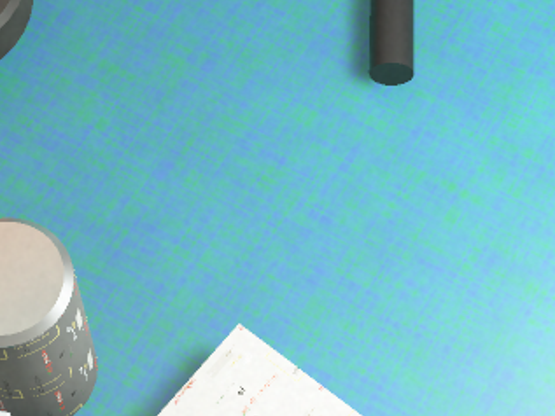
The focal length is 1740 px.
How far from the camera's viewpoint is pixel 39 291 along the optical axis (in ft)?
2.61

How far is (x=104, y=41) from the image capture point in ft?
3.28

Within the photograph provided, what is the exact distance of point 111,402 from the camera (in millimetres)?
901

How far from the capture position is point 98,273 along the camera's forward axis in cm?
93.4

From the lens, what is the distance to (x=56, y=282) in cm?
79.8

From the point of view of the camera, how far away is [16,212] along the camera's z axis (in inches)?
37.42
